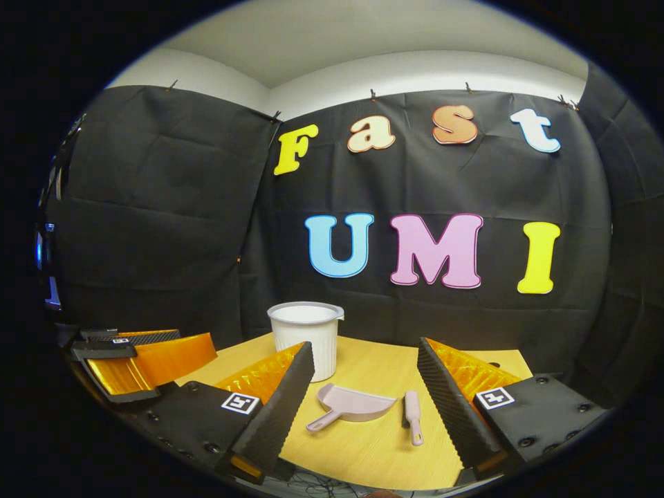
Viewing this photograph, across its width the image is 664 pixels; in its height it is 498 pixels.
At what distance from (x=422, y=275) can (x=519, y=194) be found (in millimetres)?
554

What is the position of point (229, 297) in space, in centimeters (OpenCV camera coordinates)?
(-57.5, 29.3, 110.6)

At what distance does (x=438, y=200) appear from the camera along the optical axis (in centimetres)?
77.3

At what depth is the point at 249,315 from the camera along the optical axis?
3.879 ft

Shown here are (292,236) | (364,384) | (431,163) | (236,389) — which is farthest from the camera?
(292,236)

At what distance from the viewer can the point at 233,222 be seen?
3.648 feet

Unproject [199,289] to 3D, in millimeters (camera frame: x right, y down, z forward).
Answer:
(-692, 226, 980)

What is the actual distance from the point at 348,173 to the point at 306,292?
69.2cm

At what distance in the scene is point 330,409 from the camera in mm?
419

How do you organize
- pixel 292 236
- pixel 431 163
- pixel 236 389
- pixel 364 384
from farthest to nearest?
pixel 292 236, pixel 431 163, pixel 364 384, pixel 236 389

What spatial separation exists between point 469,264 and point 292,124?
1437 millimetres

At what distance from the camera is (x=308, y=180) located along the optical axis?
1112mm

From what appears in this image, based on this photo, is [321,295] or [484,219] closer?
[484,219]

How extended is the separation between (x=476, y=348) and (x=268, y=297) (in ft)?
3.578

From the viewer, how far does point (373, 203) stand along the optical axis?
3.009 feet

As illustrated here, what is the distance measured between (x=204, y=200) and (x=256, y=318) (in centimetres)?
79.0

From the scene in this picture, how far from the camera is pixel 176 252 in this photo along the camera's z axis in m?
0.895

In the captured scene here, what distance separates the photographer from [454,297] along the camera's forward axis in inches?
29.14

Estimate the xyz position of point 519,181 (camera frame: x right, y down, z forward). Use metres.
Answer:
(0.727, -0.317, 0.599)

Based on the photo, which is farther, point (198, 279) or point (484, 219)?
point (198, 279)

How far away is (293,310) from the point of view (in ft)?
2.382

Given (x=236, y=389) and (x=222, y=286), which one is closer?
(x=236, y=389)

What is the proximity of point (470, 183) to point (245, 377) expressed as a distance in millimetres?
928
